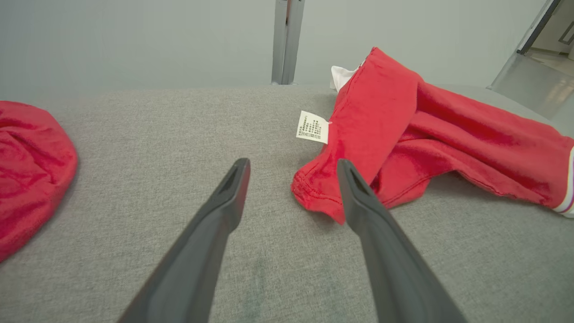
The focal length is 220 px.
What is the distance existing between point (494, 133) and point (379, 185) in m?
0.185

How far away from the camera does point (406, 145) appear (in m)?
0.216

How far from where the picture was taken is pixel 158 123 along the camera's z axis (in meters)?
0.266

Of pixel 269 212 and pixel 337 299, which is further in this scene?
pixel 269 212

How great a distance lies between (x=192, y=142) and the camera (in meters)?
0.244

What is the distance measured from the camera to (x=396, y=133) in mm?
204

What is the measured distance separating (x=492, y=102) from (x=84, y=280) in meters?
0.691

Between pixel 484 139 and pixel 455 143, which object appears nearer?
pixel 455 143

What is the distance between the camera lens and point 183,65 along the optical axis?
0.601 m

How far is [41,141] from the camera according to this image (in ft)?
0.635

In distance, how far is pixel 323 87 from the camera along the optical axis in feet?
1.345

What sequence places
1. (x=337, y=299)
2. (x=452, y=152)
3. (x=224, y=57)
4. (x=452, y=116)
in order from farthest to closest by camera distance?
(x=224, y=57), (x=452, y=116), (x=452, y=152), (x=337, y=299)

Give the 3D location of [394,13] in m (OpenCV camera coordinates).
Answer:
(0.330, -0.429, 0.653)

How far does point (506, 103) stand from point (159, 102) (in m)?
0.696

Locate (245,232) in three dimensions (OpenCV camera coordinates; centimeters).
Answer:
(-3.3, 6.2, 17.4)

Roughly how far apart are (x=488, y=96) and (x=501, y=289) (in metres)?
0.499

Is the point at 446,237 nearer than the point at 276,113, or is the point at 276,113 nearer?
the point at 446,237

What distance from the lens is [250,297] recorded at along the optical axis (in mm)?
143

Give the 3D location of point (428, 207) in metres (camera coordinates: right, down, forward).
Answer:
(0.139, 0.052, 0.211)

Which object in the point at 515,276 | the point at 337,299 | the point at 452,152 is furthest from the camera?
the point at 452,152

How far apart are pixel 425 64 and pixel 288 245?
91.8 cm

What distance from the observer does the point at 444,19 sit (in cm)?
70.5
